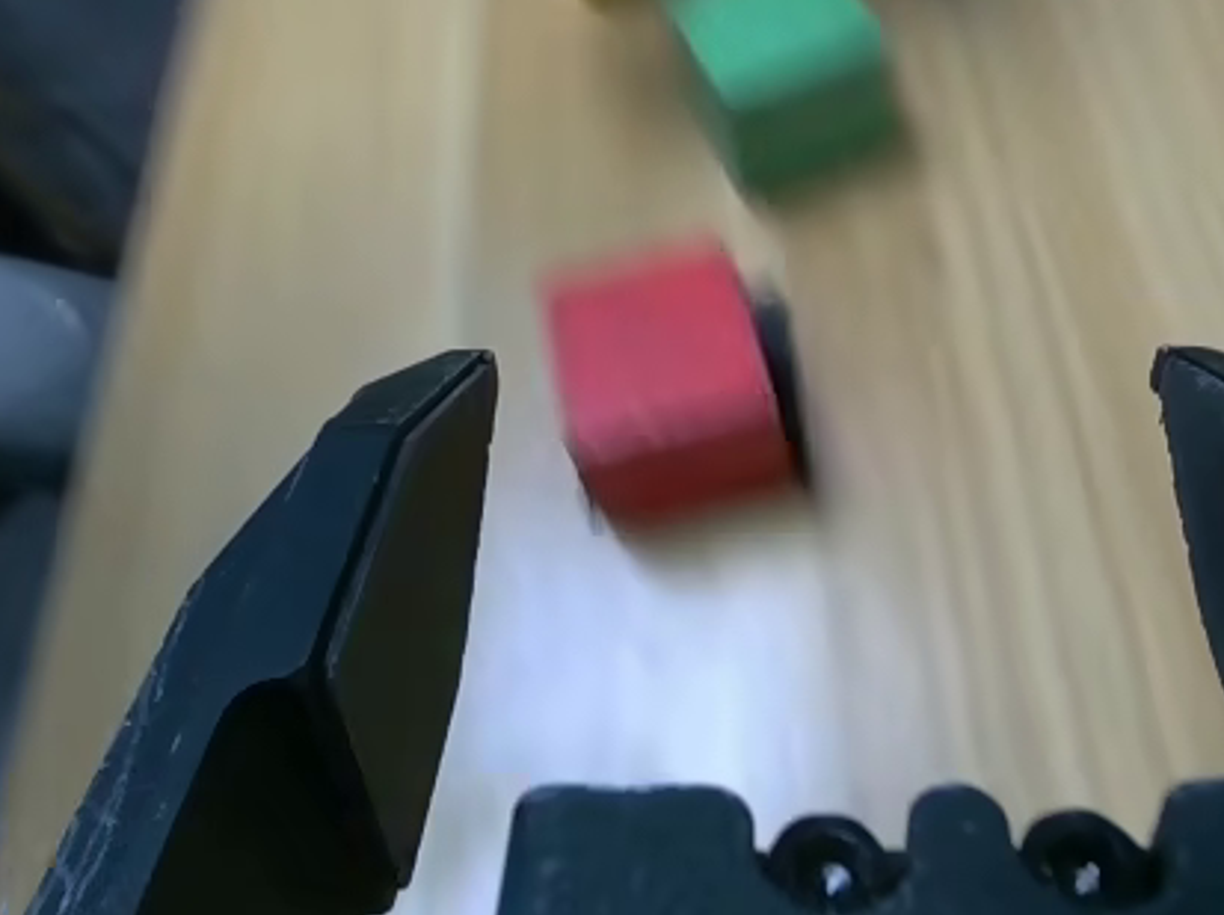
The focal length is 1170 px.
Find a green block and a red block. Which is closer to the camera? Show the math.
Green block: at (775, 28), depth: about 25.6 cm
Red block: at (671, 413), depth: about 21.3 cm
Compare the depths: 21.3 < 25.6
Closer: red block
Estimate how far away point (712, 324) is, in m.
0.217
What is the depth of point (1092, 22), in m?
0.295
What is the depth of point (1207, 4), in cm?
29.1
